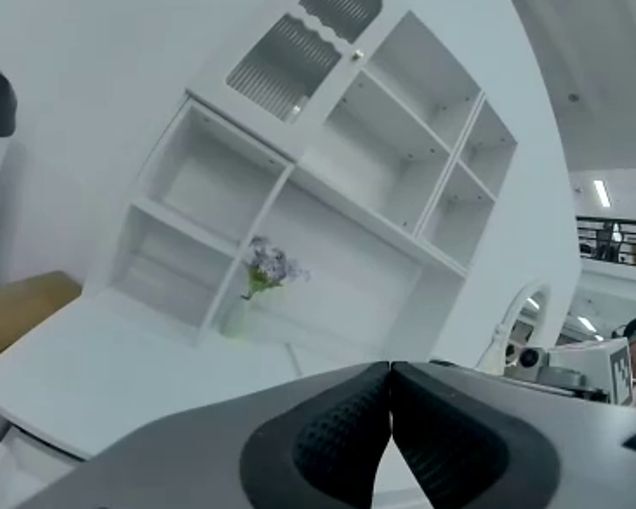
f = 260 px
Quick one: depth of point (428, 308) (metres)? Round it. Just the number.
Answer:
0.97
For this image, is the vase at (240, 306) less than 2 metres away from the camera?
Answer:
Yes.
